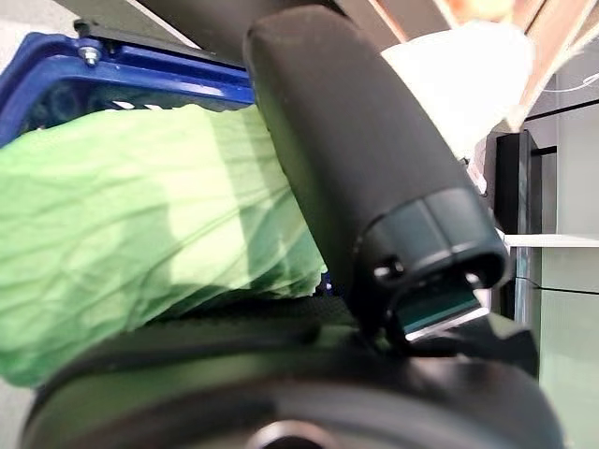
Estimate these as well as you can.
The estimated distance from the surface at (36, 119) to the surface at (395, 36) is 381 millimeters.
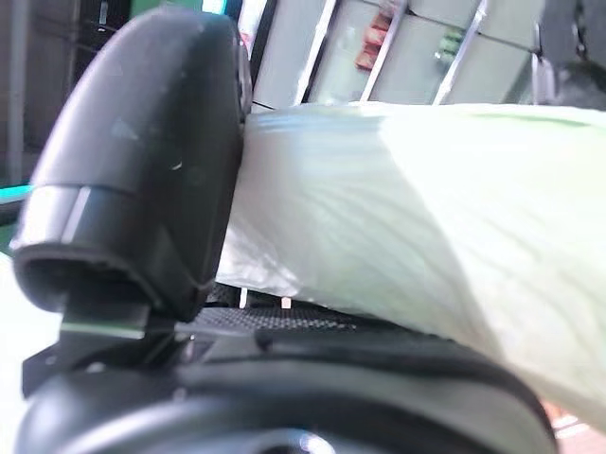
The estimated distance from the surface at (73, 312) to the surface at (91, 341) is 7 millimeters.
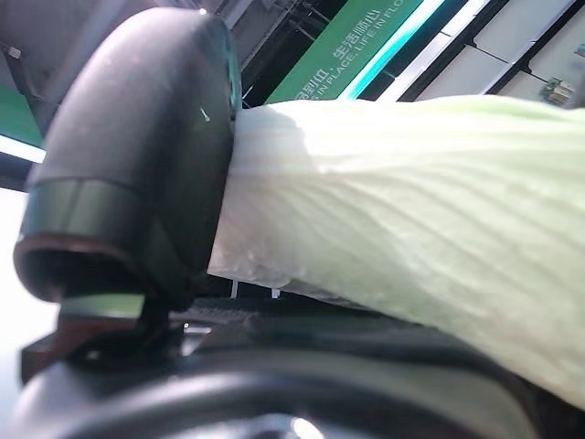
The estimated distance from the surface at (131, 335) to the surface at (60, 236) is 21 millimeters.
